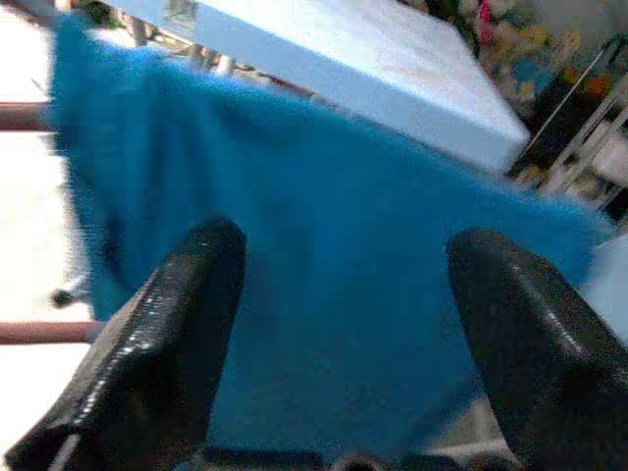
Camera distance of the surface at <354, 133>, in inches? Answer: 3.9
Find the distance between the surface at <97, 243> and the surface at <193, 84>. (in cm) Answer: 4.9
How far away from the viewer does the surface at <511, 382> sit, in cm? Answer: 7.1
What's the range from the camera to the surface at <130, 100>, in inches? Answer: 3.7
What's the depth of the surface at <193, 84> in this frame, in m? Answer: 0.094
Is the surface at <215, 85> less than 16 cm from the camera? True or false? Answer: true
